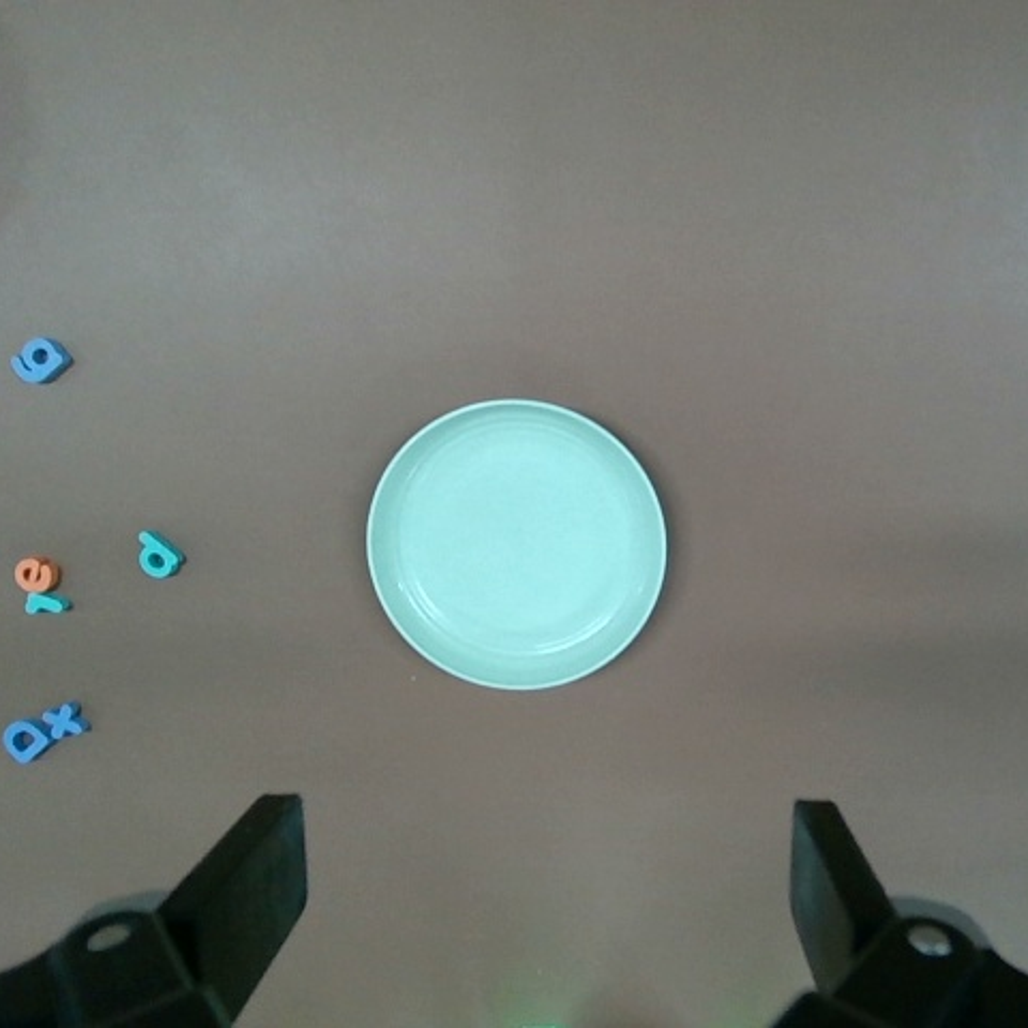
What does the green plate measure across? Roughly is fine. 20 cm.
